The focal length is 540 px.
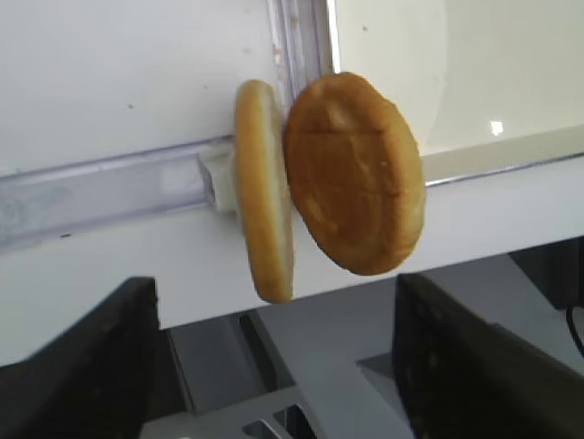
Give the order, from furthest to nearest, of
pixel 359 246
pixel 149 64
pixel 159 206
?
1. pixel 159 206
2. pixel 149 64
3. pixel 359 246

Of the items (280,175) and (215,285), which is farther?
(215,285)

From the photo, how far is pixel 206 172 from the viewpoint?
24.7 centimetres

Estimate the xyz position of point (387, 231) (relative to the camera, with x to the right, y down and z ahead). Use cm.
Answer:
(3.7, 0.4, 21.1)

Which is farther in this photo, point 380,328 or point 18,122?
point 380,328

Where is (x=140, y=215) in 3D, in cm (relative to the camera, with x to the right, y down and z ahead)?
(-7.7, -0.2, 27.5)

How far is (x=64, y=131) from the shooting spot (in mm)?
254

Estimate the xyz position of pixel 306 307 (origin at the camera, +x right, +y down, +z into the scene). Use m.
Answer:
(0.016, 0.100, 0.624)

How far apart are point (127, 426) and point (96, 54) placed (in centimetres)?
19.6

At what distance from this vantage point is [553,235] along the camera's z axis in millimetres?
341

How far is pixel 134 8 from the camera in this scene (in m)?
0.246

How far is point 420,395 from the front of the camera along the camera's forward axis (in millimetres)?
107

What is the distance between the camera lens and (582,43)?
306 mm

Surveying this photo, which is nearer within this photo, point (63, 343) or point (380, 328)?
point (63, 343)

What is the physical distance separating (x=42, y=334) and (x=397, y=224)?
7.60 inches

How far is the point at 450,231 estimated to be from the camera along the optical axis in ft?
1.060

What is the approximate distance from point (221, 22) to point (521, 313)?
468 mm

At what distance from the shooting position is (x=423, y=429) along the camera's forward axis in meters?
0.106

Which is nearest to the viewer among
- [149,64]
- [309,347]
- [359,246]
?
[359,246]

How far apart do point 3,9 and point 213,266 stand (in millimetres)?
157

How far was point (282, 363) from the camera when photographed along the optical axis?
578mm

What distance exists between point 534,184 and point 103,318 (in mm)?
294

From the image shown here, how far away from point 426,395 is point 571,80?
27.0 centimetres
